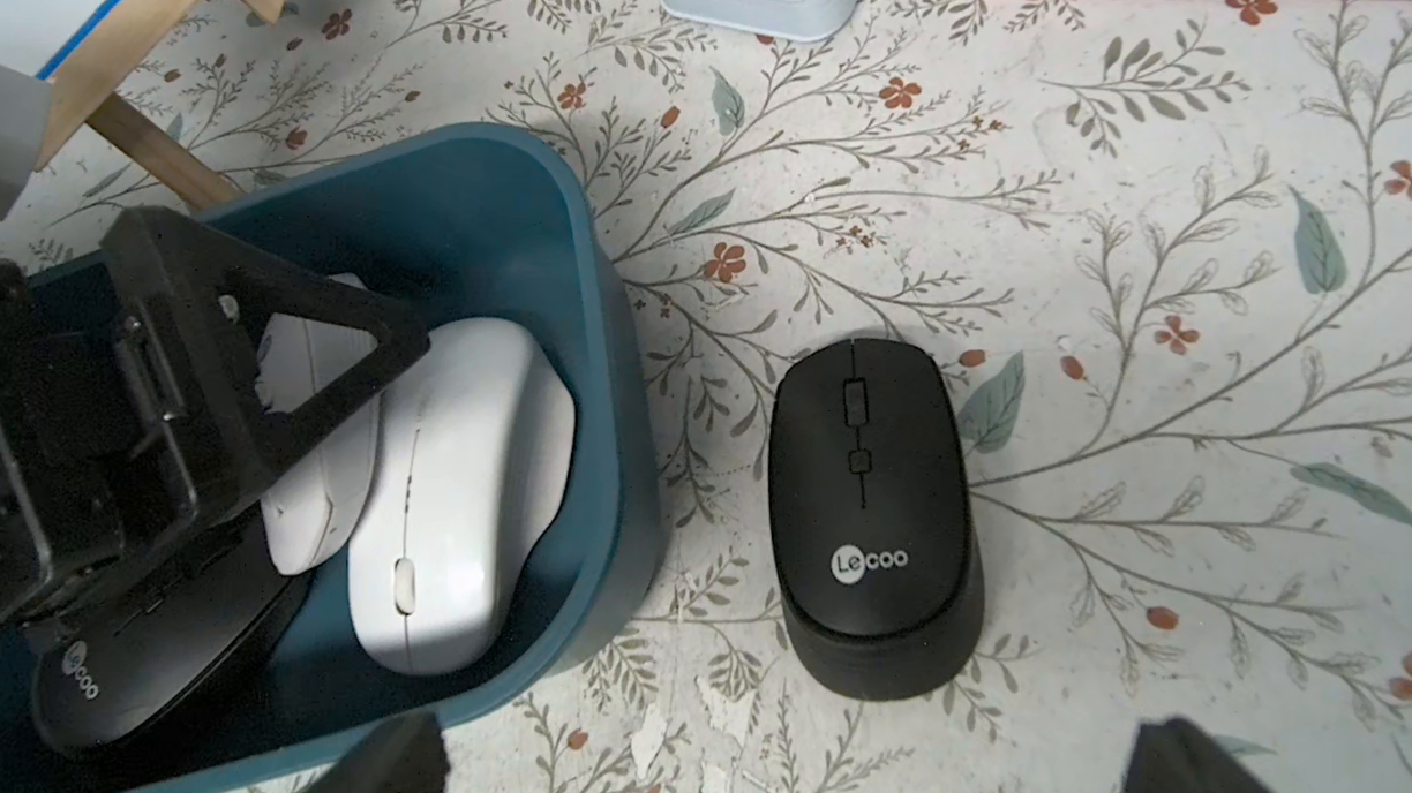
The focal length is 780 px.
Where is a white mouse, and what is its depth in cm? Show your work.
Pixel: (477, 414)
Edges: (375, 479), (553, 518)
Size in the image = sqrt((553 - 375)**2 + (518 - 479)**2) = 182 px
Actual size ~ 5.6 cm
Distance = focal length * actual size / size in the image = 780 * 5.6 / 182 = 24.0 cm
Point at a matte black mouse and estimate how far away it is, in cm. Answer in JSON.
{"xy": [147, 669], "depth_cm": 24.2}
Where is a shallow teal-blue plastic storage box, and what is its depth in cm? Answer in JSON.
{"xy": [453, 218], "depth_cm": 27.5}
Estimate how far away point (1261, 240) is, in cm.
25.1
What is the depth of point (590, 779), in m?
0.236
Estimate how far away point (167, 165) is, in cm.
31.0
